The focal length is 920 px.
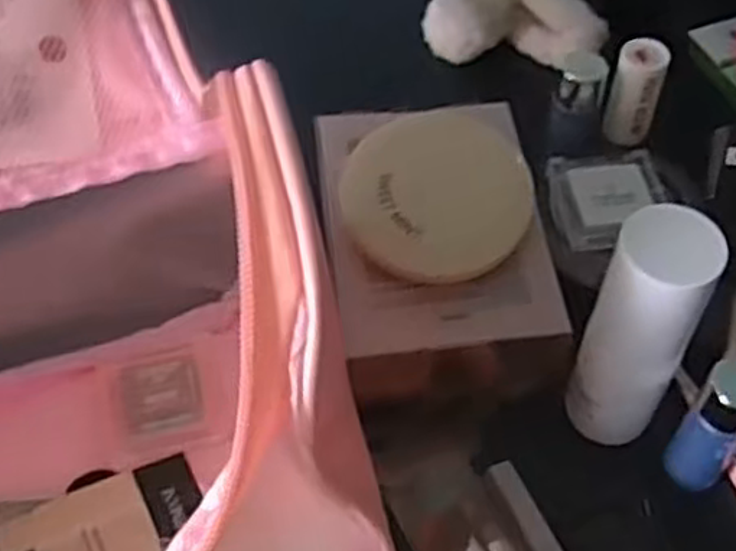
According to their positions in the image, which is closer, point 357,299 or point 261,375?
point 261,375

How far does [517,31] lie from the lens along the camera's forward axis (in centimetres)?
45.9

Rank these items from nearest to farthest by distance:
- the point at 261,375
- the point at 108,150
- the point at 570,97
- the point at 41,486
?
the point at 261,375 < the point at 108,150 < the point at 41,486 < the point at 570,97

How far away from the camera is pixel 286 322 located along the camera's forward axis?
20.8cm

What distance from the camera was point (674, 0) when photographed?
0.564 m

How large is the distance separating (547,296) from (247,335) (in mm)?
159

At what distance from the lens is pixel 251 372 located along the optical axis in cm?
20.3

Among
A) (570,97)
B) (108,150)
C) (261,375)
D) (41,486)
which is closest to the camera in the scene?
(261,375)

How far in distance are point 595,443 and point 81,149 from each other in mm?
206

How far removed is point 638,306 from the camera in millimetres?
269

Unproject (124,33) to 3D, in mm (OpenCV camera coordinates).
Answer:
(-74, -74, 288)

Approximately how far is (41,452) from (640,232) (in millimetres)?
219

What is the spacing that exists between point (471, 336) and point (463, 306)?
1.3 cm

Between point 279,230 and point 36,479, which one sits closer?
point 279,230

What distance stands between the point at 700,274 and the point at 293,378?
0.415 ft

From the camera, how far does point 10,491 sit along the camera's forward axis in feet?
1.065

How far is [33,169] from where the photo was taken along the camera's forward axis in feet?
0.918

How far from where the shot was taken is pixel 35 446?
0.334 meters

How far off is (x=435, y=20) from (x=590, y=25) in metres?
0.077

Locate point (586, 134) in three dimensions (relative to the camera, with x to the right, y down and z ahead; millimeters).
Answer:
(92, -59, 381)

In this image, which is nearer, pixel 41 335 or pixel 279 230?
pixel 279 230

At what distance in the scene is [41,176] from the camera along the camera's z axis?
0.280 metres

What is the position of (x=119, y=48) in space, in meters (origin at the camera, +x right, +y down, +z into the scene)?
(-0.076, -0.070, 0.287)
